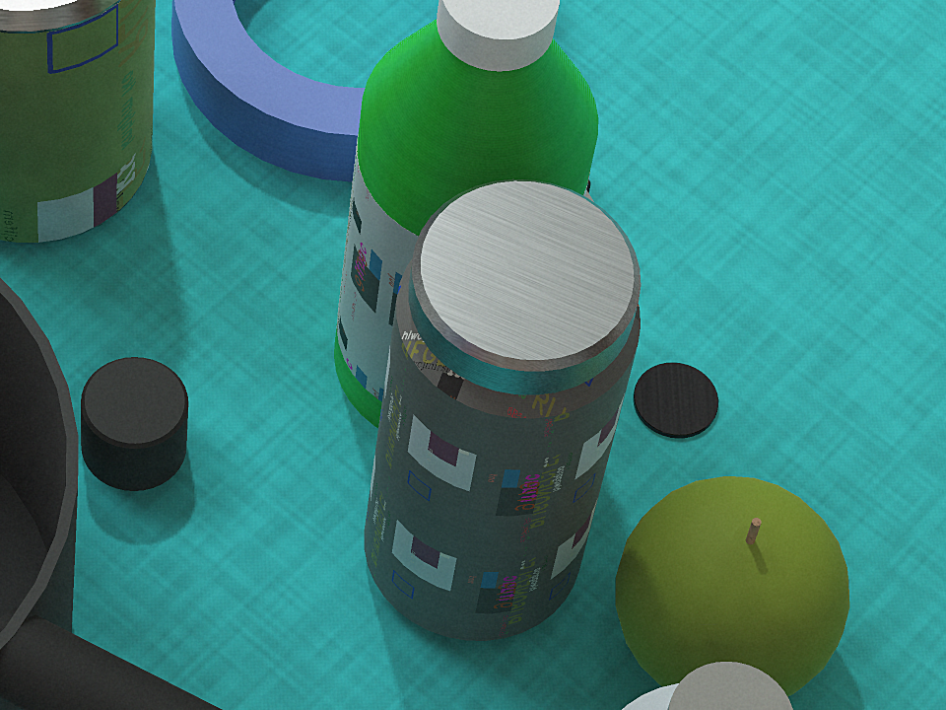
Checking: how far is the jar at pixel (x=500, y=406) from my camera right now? about 0.806m
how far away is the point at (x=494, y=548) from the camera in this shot about 0.863m
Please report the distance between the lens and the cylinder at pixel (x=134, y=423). about 0.911m
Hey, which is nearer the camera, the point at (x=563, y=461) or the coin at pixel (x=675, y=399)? the point at (x=563, y=461)
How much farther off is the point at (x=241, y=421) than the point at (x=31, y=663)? about 0.153m
